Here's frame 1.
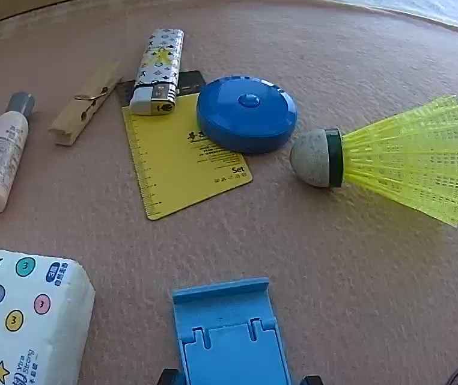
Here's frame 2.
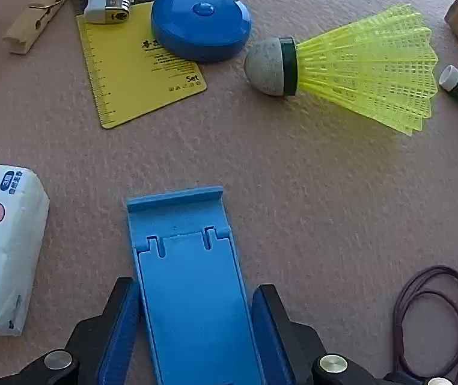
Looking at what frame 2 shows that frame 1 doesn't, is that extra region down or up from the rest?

down

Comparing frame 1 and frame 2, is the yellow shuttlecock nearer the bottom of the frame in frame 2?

no

